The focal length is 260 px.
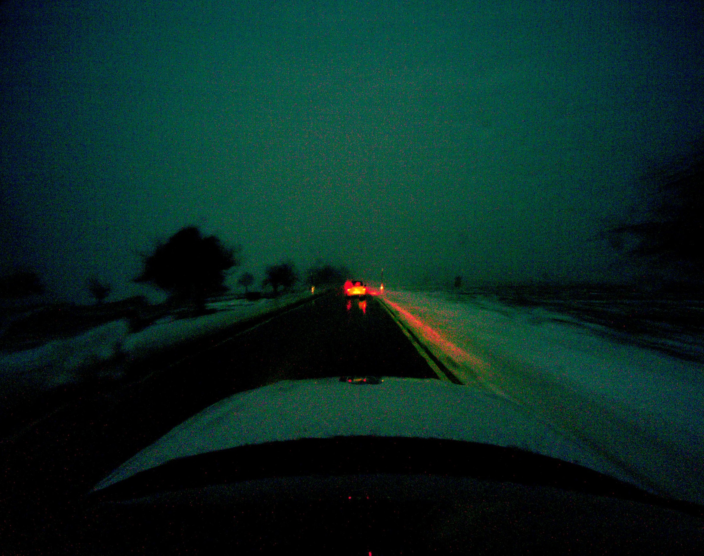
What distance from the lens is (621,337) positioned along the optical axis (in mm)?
6352

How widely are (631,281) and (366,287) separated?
1577 centimetres

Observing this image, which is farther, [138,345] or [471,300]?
[471,300]

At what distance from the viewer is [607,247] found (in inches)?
355

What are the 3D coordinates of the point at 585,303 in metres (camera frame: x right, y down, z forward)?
(12.33, 1.44, 14.23)

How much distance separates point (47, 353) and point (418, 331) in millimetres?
9470

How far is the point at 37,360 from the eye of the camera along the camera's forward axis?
567cm

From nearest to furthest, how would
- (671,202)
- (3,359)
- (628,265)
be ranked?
1. (3,359)
2. (671,202)
3. (628,265)

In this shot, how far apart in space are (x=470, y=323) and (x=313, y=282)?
1878cm

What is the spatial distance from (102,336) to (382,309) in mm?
10311

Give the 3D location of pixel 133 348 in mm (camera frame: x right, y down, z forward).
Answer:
(-4748, 1512, 5599)

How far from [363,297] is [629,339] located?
16727mm

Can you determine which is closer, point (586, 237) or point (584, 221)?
point (584, 221)

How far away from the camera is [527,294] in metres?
22.0

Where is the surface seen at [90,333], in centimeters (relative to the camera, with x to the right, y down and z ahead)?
(-980, 207, 967)

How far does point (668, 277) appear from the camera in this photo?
7.46 meters

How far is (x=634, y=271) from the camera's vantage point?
31.6 feet

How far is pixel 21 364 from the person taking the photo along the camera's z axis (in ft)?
18.3

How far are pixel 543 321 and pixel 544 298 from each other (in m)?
11.0

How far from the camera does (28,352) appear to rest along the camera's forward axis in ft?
23.2

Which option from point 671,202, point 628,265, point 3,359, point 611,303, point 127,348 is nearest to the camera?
point 127,348

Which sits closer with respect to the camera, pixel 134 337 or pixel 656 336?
pixel 656 336

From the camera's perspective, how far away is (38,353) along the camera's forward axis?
6.67 metres
